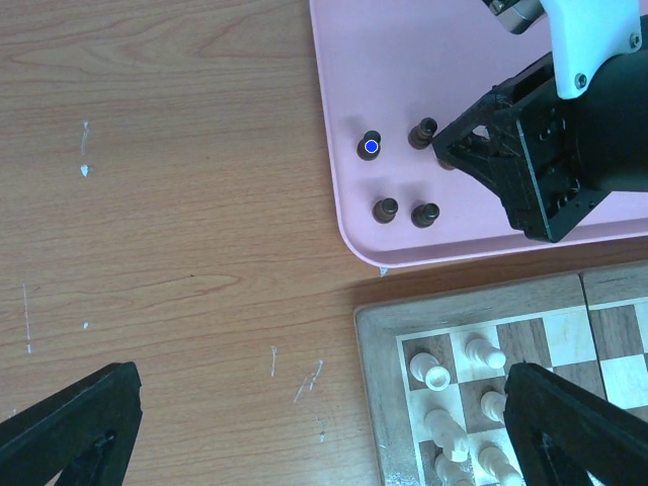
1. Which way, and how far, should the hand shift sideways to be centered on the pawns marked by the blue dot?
right by 3.0 cm
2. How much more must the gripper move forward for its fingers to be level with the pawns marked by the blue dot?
18.4 cm
